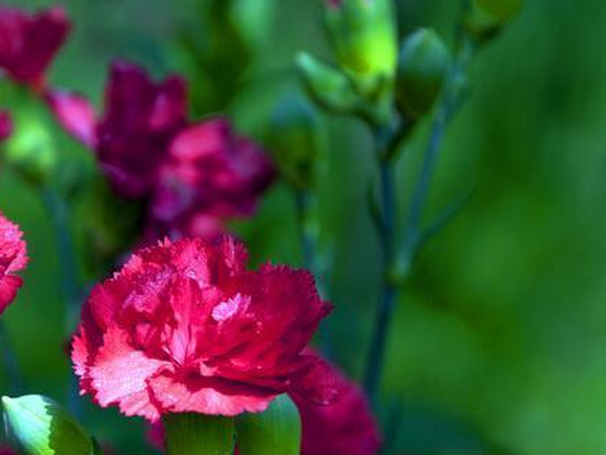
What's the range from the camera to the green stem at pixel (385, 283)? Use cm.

42.7 centimeters from the camera.

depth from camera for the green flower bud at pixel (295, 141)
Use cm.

Somewhere near 43.1 centimeters.

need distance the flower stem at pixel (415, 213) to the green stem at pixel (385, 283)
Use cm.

roughly 1.6 centimeters

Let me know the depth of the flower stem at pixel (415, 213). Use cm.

Close to 42.7 centimeters.

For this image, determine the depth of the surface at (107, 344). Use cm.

Approximately 33.0 centimeters.

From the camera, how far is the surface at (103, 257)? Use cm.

43.8 centimeters, roughly.

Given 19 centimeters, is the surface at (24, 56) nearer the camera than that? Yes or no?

no

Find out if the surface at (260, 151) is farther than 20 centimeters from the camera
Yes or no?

yes

